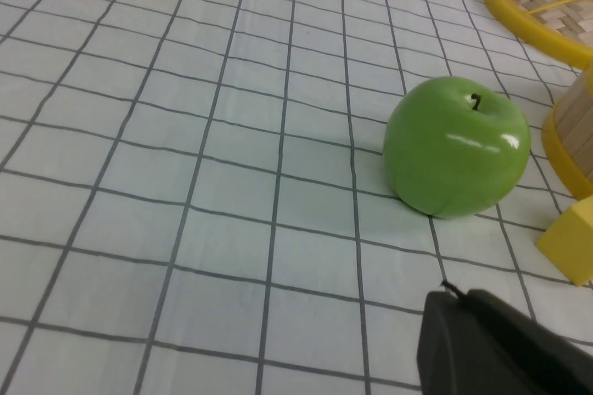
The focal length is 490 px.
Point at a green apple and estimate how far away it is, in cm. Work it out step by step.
Pixel: (458, 133)
Endpoints: (389, 117), (517, 181)
Apparent size = √((517 − 389)² + (181 − 117)²) = 143 px
Actual size ≈ 7.7 cm
Depth = focal length × actual size ÷ apparent size = 490 × 7.7 ÷ 143 = 26.4 cm
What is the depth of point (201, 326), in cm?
22.4
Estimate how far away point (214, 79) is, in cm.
35.4
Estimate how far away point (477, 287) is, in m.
0.274
